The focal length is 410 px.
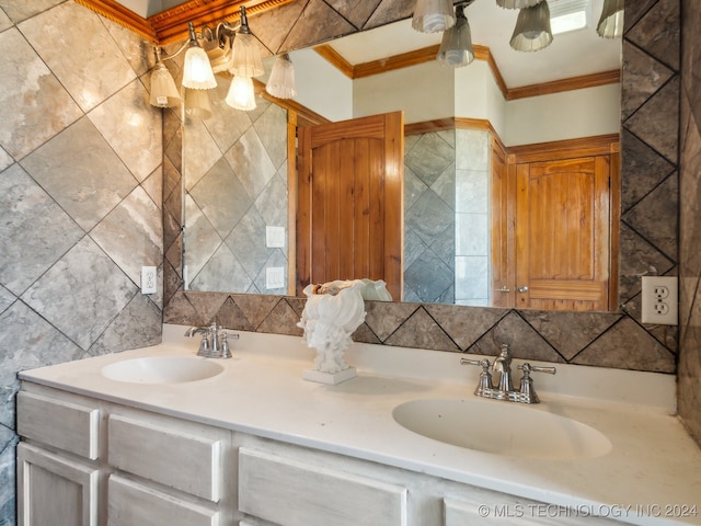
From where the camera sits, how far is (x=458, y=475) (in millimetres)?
685

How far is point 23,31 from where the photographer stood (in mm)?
1306

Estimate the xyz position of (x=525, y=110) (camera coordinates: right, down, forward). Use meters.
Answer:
(0.50, -0.44, 1.17)

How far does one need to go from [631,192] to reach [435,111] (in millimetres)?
594

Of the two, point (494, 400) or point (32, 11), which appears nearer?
point (494, 400)

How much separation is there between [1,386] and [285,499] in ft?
3.44

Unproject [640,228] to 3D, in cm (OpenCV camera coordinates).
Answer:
(73, -9, 102)

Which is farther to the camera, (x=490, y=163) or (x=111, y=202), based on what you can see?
(x=111, y=202)

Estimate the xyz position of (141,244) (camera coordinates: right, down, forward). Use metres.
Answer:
(-0.86, -0.07, 1.69)

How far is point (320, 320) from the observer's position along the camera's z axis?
119cm

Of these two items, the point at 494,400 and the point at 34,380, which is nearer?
the point at 494,400

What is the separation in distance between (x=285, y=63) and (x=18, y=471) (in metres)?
1.65

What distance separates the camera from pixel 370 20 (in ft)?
4.49

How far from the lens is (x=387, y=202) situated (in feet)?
4.44

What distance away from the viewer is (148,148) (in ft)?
5.65

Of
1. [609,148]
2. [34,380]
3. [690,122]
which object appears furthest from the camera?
[34,380]

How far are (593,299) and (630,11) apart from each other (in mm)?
745

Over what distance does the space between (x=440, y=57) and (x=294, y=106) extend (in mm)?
561

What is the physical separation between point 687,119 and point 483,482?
895 millimetres

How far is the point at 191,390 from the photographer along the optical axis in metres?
1.12

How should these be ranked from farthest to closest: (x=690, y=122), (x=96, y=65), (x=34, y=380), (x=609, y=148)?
(x=96, y=65) → (x=34, y=380) → (x=609, y=148) → (x=690, y=122)

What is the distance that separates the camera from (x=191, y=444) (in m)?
0.94

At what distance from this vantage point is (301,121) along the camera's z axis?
4.98 feet
